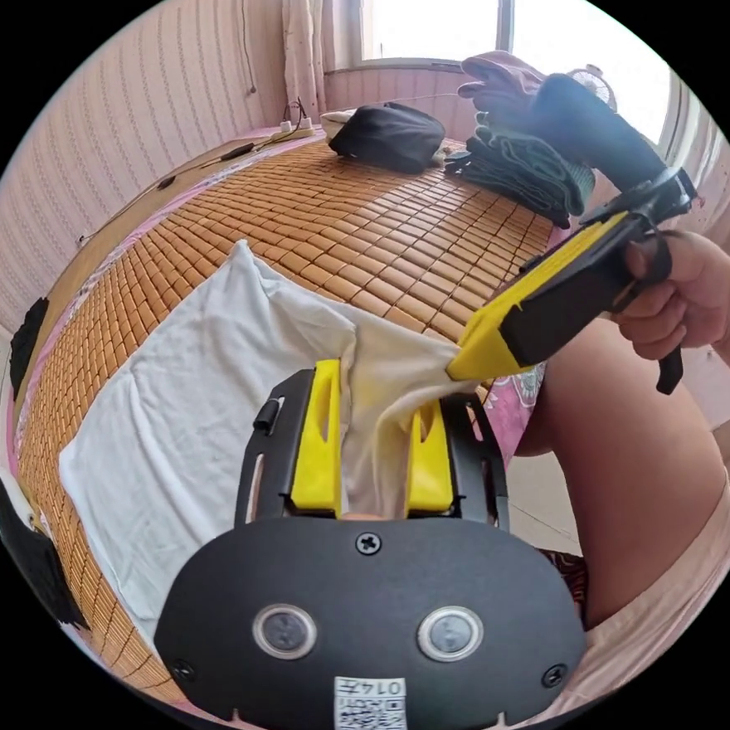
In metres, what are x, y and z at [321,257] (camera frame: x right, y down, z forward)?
(-0.055, -0.131, 0.268)

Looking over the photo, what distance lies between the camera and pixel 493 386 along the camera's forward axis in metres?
0.189

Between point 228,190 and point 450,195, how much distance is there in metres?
0.545

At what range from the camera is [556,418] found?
19.3 cm

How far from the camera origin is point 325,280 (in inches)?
9.76

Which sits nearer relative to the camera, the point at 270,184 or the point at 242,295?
the point at 242,295

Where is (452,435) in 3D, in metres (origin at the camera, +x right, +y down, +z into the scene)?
(0.031, 0.026, 0.079)

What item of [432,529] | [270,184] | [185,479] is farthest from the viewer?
[270,184]

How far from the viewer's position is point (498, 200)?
34.7cm

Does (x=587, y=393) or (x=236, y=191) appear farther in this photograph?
(x=236, y=191)

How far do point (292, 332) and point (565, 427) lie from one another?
0.930ft

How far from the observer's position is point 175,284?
11.10 inches

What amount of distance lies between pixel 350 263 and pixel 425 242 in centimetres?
10.7

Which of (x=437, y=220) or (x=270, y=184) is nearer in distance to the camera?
(x=437, y=220)

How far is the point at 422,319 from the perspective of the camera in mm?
218

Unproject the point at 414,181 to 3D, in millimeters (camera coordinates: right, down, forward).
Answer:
(96, -374, 382)

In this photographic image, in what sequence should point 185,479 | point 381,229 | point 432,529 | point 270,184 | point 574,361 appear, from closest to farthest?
point 432,529 < point 185,479 < point 574,361 < point 381,229 < point 270,184

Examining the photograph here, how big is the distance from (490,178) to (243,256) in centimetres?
49.9

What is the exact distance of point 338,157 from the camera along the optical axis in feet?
1.628

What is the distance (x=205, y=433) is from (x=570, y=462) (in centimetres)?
34.2

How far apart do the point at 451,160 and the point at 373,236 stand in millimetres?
360

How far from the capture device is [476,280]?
9.53 inches

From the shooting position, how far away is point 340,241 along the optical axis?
282mm
